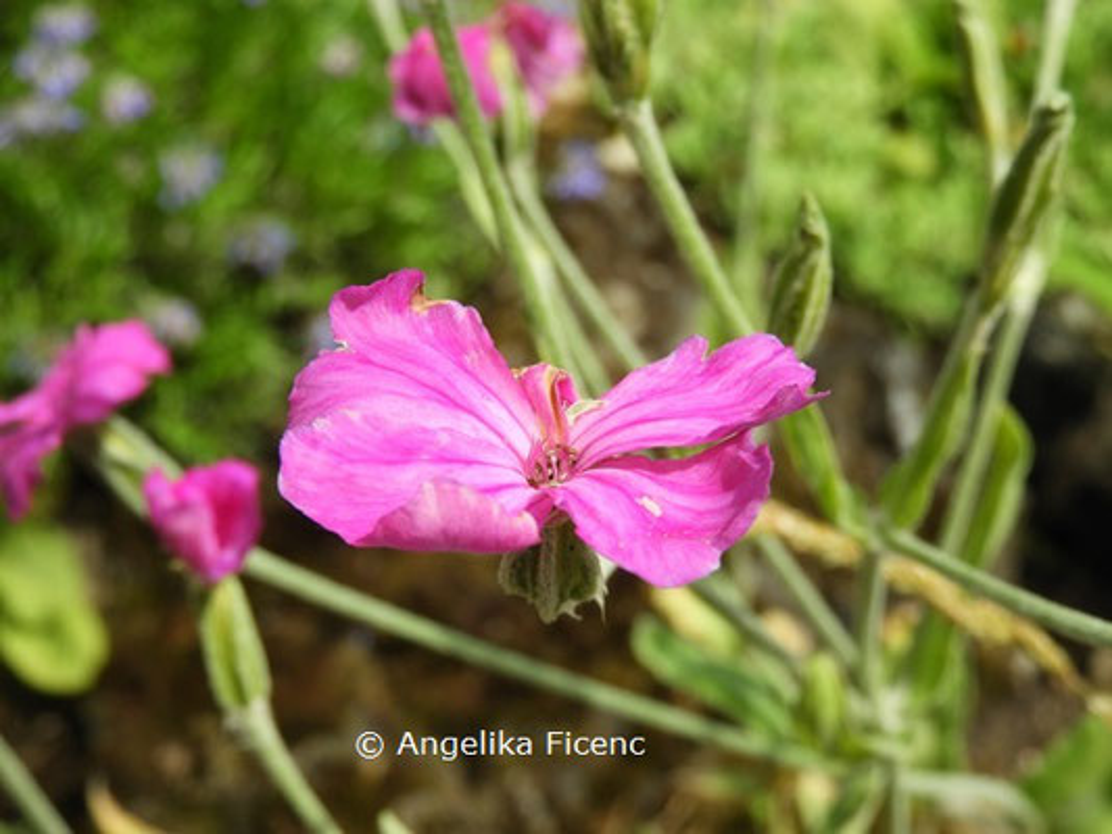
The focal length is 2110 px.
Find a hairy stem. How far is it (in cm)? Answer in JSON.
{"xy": [681, 213], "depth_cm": 15.7}
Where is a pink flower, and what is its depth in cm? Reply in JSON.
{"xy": [526, 438], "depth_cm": 13.3}
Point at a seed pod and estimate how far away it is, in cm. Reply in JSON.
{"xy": [1025, 197], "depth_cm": 16.0}
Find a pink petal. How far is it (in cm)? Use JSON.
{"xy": [412, 426], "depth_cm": 12.7}
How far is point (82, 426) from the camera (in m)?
0.176
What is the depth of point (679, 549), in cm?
12.2
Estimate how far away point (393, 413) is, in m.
0.127
